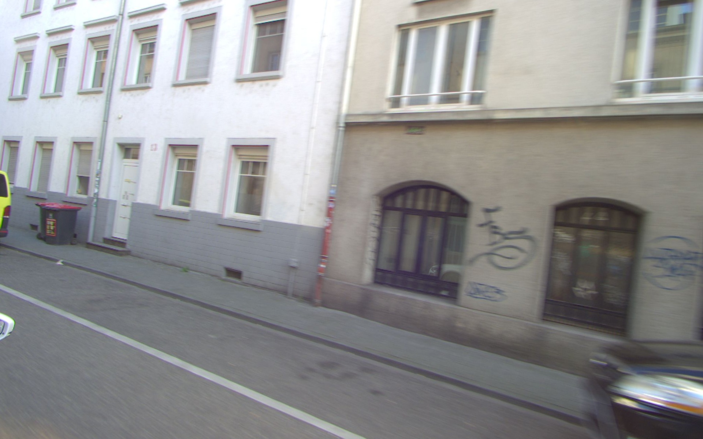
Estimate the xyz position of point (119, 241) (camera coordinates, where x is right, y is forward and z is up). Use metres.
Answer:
(-6.32, 9.78, -0.33)

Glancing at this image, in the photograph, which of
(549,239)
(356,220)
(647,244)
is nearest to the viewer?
(647,244)

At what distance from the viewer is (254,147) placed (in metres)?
7.96

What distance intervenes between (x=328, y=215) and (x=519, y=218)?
3264 millimetres

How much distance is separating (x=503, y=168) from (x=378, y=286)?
116 inches

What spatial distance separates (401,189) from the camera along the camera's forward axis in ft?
21.9

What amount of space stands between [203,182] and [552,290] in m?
7.51

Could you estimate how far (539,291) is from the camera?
5213 mm

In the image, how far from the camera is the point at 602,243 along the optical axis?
17.1ft

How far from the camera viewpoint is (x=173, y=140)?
29.8ft

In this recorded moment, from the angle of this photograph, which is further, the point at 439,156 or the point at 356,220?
the point at 356,220

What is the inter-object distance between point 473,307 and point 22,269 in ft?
27.6

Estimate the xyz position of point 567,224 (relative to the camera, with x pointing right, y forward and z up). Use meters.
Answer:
(3.22, 5.43, 0.07)

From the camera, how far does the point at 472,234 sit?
5699mm

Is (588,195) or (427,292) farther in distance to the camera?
(427,292)

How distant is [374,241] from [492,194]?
224cm

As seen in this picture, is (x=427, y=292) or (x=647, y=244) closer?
(x=647, y=244)

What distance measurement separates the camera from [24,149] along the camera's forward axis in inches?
484

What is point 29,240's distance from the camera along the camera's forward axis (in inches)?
415

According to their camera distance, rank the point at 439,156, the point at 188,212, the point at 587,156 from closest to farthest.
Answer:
1. the point at 587,156
2. the point at 439,156
3. the point at 188,212

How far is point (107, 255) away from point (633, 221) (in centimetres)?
1115

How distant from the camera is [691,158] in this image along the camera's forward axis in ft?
14.9

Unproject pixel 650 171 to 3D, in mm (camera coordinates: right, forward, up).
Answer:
(3885, 4720, 735)
